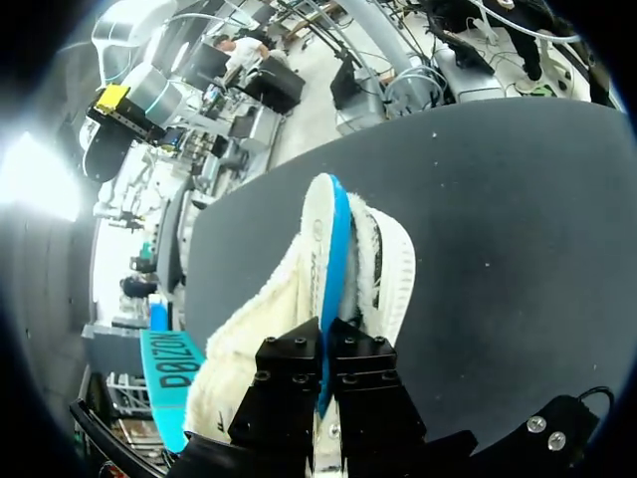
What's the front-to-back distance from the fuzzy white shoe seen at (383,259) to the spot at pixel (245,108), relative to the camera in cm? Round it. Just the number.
174
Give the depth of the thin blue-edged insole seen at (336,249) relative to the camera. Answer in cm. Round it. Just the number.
10
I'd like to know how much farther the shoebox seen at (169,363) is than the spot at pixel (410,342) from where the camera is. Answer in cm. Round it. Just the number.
15
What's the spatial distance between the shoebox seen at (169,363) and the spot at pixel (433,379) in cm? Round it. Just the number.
45
